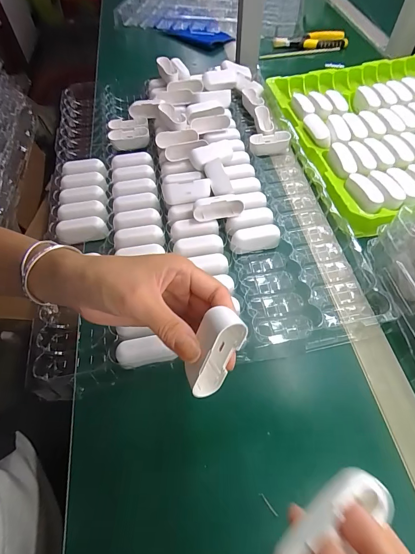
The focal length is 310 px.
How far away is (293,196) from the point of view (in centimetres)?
46.3

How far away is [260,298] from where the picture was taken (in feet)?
1.24

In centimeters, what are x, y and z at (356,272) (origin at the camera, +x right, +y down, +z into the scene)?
(18.3, -0.5, 38.3)

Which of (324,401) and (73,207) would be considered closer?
(324,401)

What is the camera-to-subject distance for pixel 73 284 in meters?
0.24

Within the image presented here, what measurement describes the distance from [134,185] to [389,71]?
573mm

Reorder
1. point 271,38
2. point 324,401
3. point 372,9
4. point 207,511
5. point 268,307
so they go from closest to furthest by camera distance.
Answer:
1. point 207,511
2. point 324,401
3. point 268,307
4. point 271,38
5. point 372,9

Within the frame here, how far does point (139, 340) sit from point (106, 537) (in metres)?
0.17

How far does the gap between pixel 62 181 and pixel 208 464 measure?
414 millimetres

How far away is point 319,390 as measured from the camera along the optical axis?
0.33 meters

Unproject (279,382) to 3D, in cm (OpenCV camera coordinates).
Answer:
(7.6, 11.1, 32.8)

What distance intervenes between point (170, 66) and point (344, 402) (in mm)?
619

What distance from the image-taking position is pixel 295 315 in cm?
36.0

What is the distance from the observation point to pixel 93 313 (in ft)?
0.82

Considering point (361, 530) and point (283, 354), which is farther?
point (283, 354)

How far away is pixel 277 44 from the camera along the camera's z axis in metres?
0.74

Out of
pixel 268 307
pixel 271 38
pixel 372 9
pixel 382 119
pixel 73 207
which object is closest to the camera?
pixel 268 307

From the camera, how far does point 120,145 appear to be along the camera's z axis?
20.25 inches

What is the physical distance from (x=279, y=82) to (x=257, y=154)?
228 millimetres

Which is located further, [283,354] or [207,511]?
[283,354]

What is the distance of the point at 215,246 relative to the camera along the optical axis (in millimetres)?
390

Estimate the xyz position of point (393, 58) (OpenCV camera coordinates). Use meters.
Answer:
(0.369, -0.435, 0.621)

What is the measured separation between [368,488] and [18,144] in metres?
1.18
